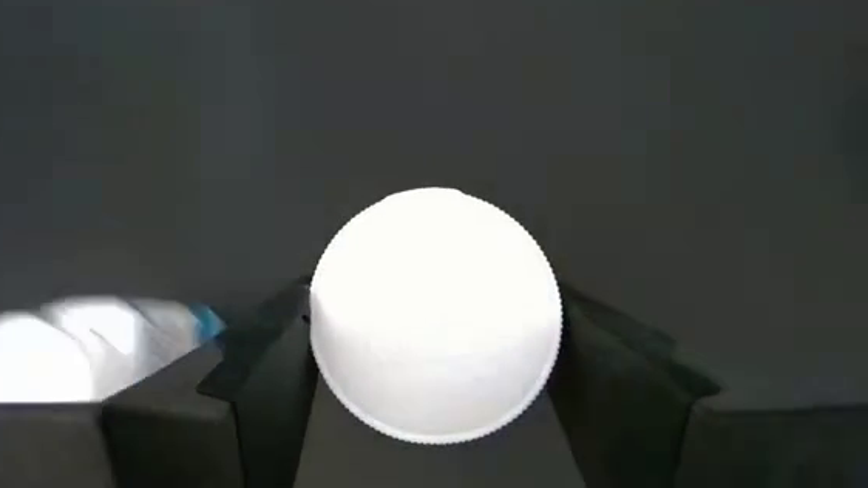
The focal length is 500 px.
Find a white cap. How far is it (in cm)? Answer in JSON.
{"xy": [437, 308], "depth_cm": 9.0}
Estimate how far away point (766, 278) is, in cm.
18.2
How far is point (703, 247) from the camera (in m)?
0.19
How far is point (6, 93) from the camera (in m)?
0.27
